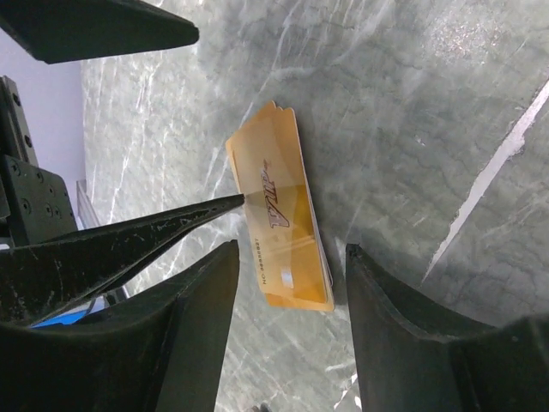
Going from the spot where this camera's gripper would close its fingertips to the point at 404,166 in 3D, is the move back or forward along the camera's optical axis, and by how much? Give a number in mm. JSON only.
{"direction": "back", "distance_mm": 25}

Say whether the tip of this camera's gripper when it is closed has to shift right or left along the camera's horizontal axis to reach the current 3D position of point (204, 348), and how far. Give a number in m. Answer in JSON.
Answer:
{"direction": "left", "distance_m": 0.025}

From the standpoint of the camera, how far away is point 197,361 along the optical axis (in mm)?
96

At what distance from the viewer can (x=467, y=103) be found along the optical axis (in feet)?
0.340

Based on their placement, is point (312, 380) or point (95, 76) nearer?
point (312, 380)

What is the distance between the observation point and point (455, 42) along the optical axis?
0.341 ft

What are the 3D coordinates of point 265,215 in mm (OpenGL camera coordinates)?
(-4, -4, -187)

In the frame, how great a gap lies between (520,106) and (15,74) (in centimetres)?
58.1

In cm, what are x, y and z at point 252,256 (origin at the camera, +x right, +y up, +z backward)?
(-1.2, -2.9, -21.9)

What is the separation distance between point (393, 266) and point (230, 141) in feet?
0.395

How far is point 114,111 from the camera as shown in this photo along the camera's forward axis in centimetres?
40.3

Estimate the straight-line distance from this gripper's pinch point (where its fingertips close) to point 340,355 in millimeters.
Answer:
60

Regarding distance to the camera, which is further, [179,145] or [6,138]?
[179,145]

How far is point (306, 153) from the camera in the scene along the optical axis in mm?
165

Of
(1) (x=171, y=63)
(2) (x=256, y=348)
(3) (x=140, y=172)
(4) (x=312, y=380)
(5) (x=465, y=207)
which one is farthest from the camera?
(3) (x=140, y=172)

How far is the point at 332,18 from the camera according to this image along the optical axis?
0.460 ft

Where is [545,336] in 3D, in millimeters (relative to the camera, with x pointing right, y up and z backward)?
(23, -11, -30)

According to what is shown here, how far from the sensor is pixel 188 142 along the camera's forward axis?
26.5 cm

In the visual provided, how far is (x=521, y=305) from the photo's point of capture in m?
0.100

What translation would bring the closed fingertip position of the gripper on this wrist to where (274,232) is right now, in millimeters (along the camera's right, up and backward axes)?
(-7, 5, -34)

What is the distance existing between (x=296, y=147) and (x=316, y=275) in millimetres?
56

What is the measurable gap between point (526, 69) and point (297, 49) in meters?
0.094

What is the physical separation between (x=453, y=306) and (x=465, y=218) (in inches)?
1.20

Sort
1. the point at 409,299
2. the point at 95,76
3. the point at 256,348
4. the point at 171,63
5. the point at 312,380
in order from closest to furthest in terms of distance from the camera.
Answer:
the point at 409,299
the point at 312,380
the point at 256,348
the point at 171,63
the point at 95,76

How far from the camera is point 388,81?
0.124 m

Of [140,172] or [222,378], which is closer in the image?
[222,378]

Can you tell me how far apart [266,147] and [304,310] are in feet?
0.271
